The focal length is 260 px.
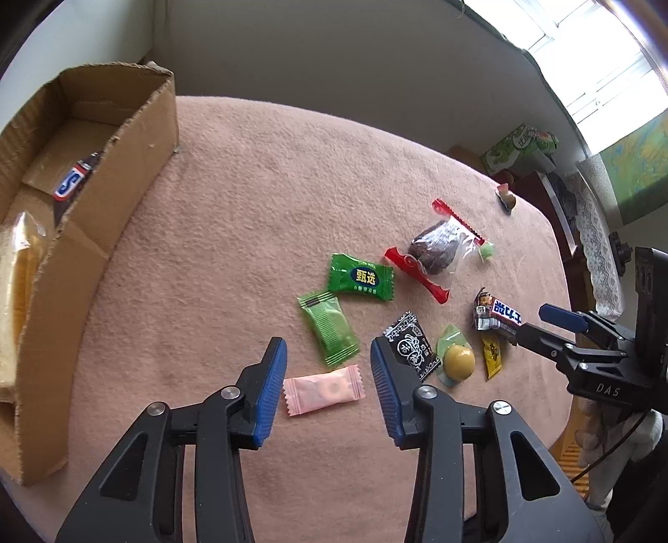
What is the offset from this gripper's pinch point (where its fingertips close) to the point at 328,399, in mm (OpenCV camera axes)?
(0, 35, 5)

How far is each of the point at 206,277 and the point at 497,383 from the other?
256 mm

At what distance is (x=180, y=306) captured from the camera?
4.83 inches

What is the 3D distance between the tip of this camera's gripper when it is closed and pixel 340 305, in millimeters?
32

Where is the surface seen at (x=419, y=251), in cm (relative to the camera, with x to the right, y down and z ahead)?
(6.0, -1.7, 16.4)

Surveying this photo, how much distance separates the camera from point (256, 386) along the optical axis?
7.9 centimetres

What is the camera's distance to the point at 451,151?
722mm

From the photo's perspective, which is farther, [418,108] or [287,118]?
[418,108]

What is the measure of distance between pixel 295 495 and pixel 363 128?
29.1 centimetres

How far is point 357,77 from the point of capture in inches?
19.24

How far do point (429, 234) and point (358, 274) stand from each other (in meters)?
0.058

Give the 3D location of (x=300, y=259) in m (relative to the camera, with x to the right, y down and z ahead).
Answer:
(-0.017, -0.011, 0.155)

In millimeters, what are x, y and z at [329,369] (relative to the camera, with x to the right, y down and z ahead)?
(0, 54, 143)

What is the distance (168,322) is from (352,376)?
110mm

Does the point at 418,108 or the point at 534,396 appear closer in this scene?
the point at 534,396

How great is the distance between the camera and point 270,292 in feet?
0.469

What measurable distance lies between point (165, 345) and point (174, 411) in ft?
0.197

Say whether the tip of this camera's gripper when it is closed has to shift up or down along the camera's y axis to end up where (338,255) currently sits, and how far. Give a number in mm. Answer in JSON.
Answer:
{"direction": "up", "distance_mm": 48}

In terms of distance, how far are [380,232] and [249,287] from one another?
10.0 cm

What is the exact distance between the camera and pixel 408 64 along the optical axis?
43.6 cm

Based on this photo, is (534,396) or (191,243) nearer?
(191,243)

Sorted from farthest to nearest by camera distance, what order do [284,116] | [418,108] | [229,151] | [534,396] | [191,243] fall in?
[418,108]
[534,396]
[284,116]
[229,151]
[191,243]

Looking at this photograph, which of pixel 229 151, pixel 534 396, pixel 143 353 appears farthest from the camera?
pixel 534 396

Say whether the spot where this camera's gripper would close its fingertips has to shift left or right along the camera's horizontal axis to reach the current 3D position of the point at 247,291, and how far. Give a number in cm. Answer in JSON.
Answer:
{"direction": "left", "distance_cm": 4.6}

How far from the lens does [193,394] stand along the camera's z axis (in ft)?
0.368

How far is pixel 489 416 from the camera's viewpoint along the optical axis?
0.062m

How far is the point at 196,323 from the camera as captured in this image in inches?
4.87
